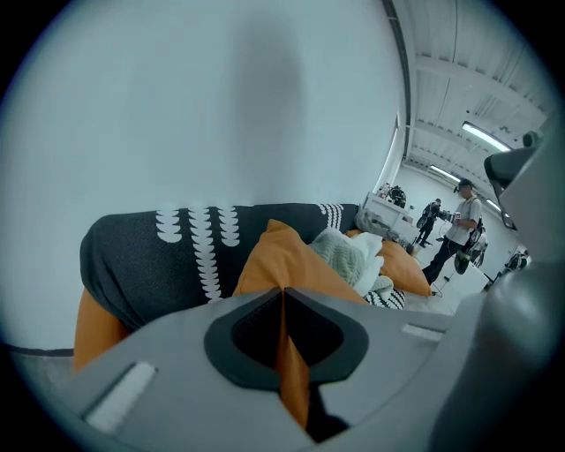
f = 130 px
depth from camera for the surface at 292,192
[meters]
0.502 m
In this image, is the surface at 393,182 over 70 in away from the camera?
yes
